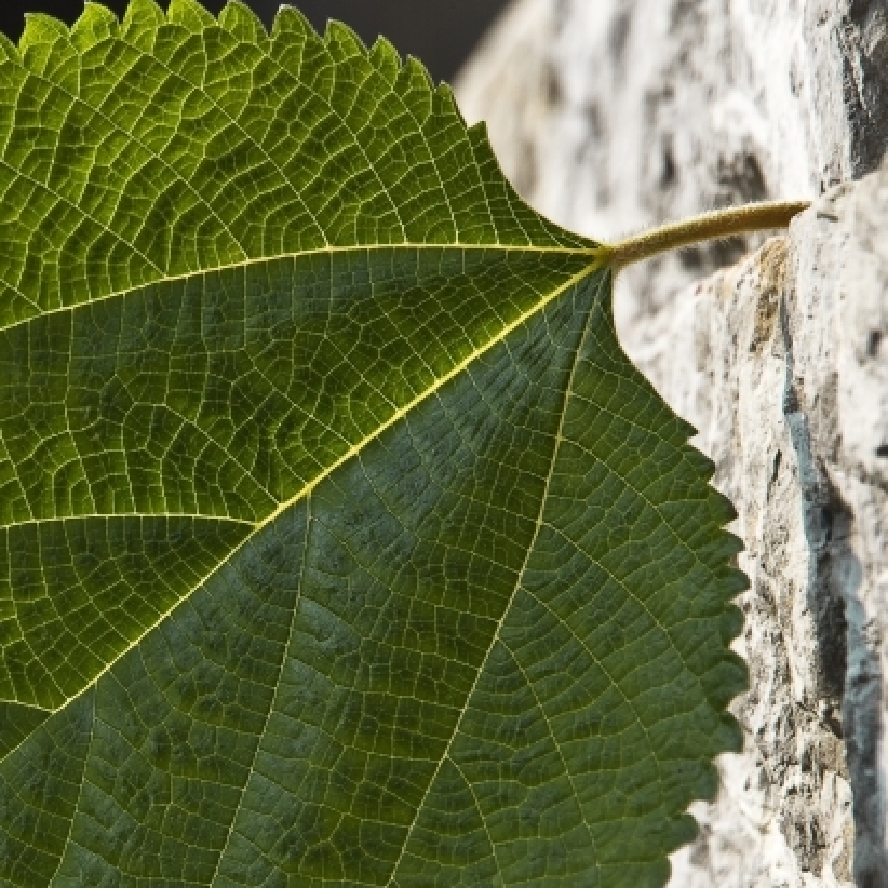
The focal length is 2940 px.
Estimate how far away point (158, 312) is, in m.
0.210
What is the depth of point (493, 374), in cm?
21.1
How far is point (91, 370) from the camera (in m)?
0.210
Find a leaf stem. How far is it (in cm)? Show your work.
Pixel: (703, 232)
Edges: (606, 256), (809, 202)
Apparent span = √((809 - 606)² + (256 - 202)²) = 210 px
Physical span ≈ 1.5 cm
Depth = focal length × physical span / apparent span = 2940 × 1.5 / 210 = 21.0 cm
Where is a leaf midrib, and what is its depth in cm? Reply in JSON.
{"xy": [178, 606], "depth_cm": 21.0}
